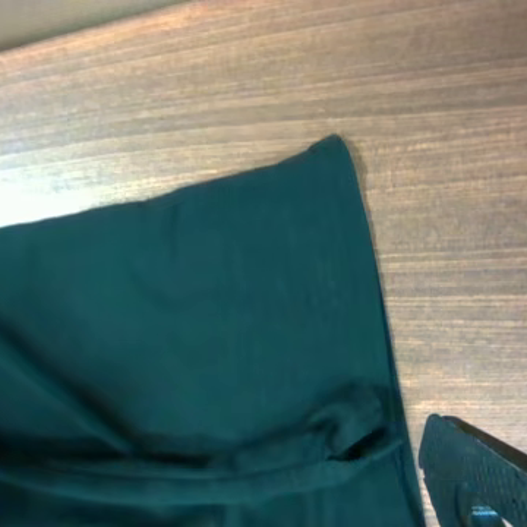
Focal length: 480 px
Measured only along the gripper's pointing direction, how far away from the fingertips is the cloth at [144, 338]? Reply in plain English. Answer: Around 22.1 centimetres forward.
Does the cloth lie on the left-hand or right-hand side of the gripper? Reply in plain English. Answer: Left, I think.
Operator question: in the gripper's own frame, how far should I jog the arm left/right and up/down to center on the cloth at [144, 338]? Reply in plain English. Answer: You'd move 4.5 centimetres left and 12.4 centimetres down.
